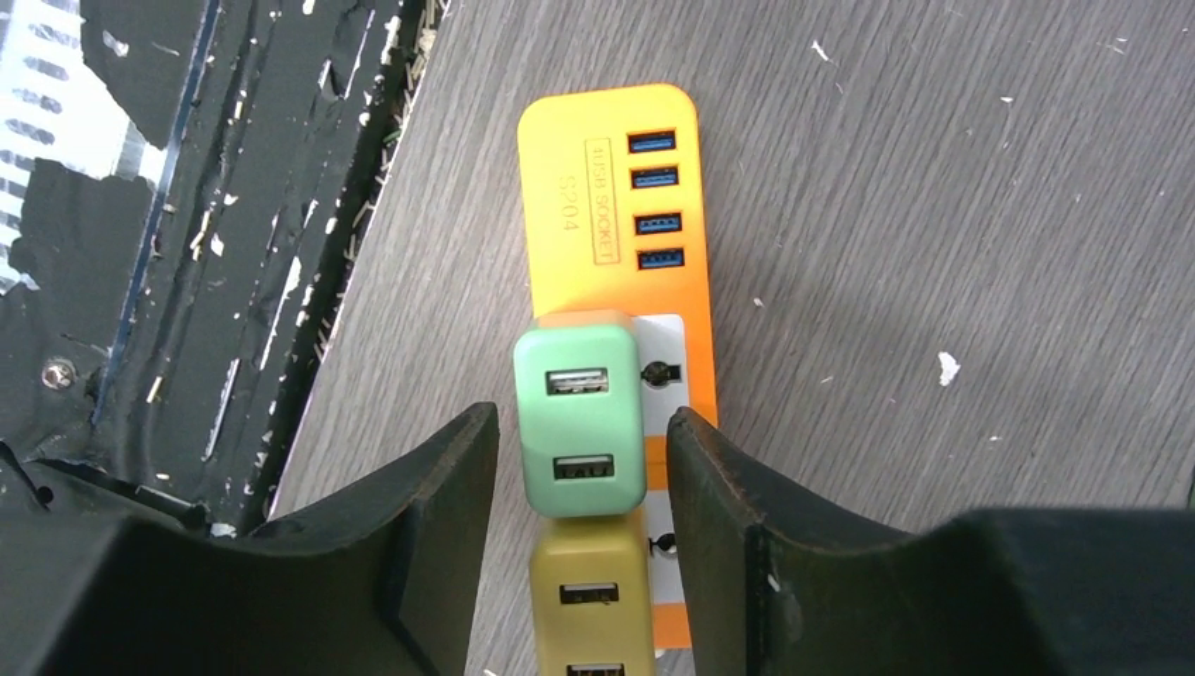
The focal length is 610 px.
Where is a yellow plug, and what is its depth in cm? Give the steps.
Position in the image: (591, 595)
Edge pixels: (531, 600), (648, 591)
Apparent size = √((648 − 531)² + (600 − 591)²) = 117 px
Physical size ≈ 2.5 cm
Depth = focal length × physical size ÷ apparent size = 610 × 2.5 ÷ 117 = 13.0 cm
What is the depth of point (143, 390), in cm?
21.2
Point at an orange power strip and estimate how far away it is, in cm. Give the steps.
Position in the image: (608, 141)
Edge pixels: (529, 267), (706, 252)
Apparent size = √((706 − 529)² + (267 − 252)²) = 178 px
Physical size ≈ 4.8 cm
Depth = focal length × physical size ÷ apparent size = 610 × 4.8 ÷ 178 = 16.4 cm
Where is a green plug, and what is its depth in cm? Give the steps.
Position in the image: (578, 348)
Edge pixels: (519, 419), (641, 410)
Apparent size = √((641 − 519)² + (419 − 410)²) = 122 px
Physical size ≈ 2.5 cm
Depth = focal length × physical size ÷ apparent size = 610 × 2.5 ÷ 122 = 12.5 cm
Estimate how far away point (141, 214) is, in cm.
20.4
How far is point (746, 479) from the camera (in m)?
0.095
